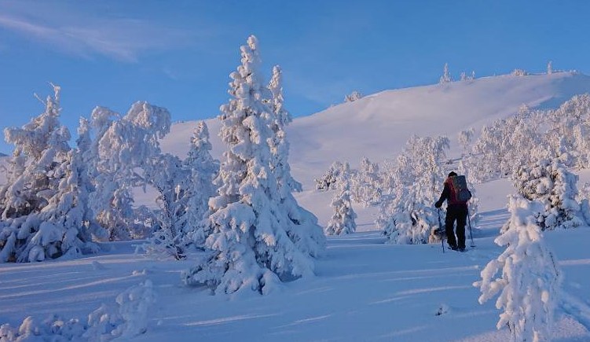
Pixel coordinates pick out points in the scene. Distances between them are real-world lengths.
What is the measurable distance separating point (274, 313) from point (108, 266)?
729cm

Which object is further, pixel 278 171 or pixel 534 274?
pixel 278 171

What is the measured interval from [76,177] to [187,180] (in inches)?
170

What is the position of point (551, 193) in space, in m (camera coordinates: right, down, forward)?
(9.50, 0.81, 15.12)

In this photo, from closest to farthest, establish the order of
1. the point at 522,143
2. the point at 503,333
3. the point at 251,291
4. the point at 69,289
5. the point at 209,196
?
1. the point at 503,333
2. the point at 251,291
3. the point at 69,289
4. the point at 209,196
5. the point at 522,143

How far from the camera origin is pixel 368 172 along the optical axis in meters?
69.9

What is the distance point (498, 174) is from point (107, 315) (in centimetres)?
6412

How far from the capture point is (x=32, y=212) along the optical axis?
16516 mm

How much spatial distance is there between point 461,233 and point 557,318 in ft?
18.8

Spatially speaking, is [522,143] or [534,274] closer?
[534,274]

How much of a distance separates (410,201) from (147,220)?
1638 centimetres

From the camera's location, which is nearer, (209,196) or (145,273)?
(145,273)

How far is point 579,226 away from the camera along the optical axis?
14.0 m

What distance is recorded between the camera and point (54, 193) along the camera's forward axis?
55.0 feet

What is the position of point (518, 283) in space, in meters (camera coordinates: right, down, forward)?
(1.55, 0.78, 2.82)

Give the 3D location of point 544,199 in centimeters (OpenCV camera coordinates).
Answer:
(921, 105, 1512)

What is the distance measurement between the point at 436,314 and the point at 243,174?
16.6 feet

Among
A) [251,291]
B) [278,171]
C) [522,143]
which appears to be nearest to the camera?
[251,291]

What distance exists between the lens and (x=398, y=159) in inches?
2803

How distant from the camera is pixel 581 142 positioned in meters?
47.4

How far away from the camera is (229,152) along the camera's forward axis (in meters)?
8.41

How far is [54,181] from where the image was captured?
1706cm

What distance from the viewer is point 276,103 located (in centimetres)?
1409
